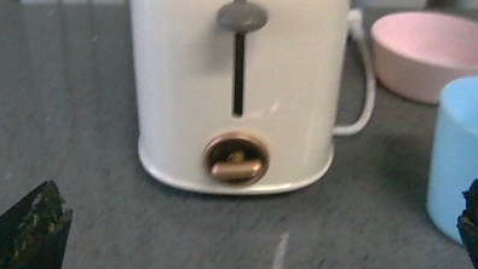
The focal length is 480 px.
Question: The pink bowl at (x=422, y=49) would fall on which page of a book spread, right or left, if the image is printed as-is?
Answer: Right

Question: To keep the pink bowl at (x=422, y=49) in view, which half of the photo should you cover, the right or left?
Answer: Left

